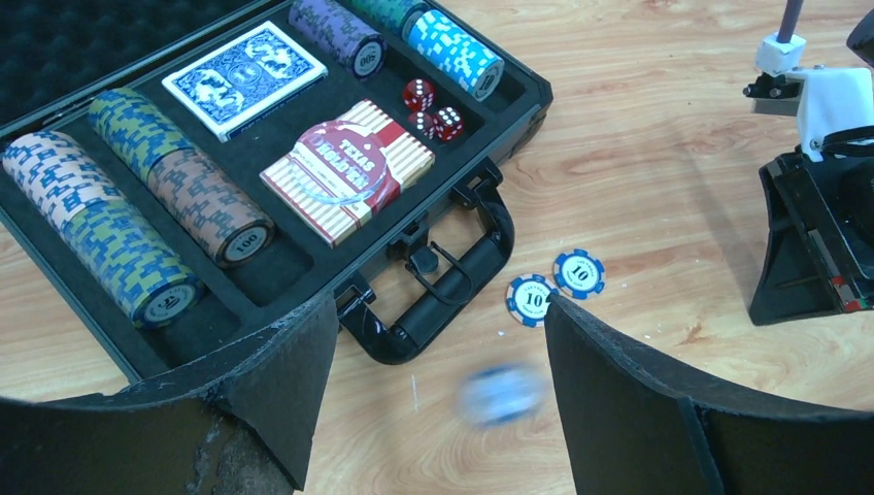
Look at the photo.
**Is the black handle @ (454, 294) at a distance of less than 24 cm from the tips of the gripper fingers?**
Yes.

